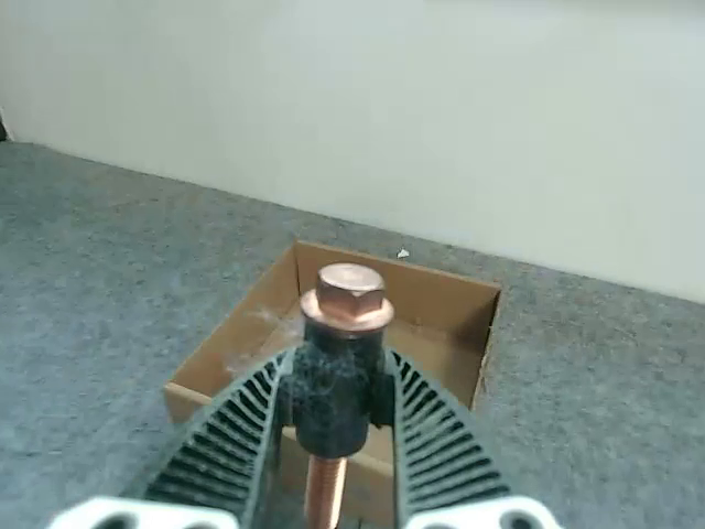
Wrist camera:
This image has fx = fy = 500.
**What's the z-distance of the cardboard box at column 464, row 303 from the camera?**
340 mm

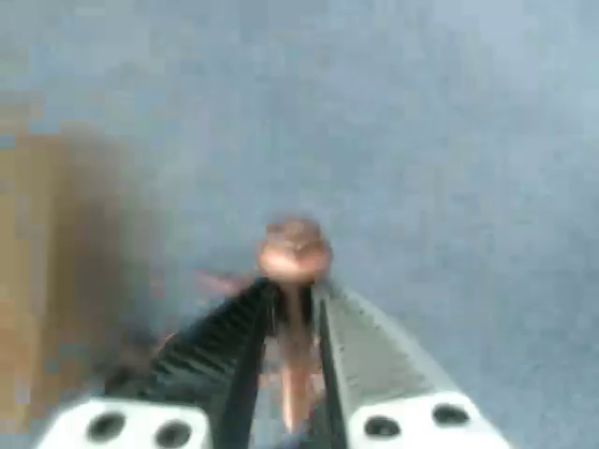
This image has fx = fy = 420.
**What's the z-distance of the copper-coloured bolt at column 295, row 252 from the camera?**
115 mm

